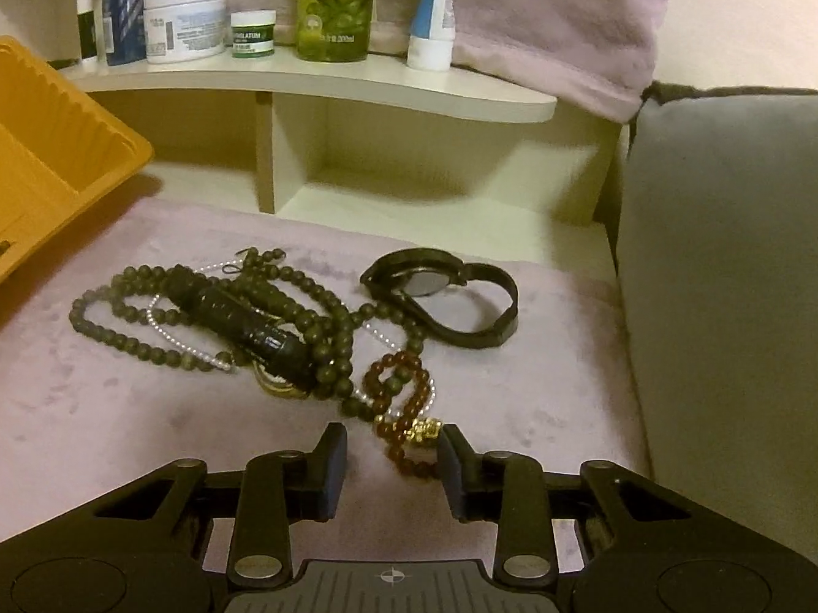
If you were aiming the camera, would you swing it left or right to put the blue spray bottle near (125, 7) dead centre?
left

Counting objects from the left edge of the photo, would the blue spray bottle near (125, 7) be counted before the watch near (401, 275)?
yes

